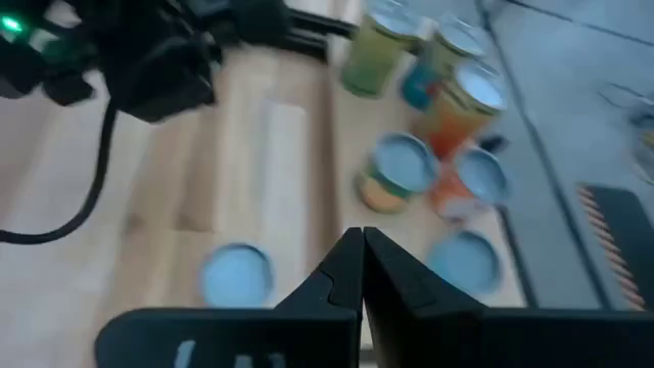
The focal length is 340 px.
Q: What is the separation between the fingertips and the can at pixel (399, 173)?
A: Distance is 21.4 centimeters.
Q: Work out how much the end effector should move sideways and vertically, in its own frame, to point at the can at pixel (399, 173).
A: The gripper should go 5.2 centimeters to the right and 4.3 centimeters down.
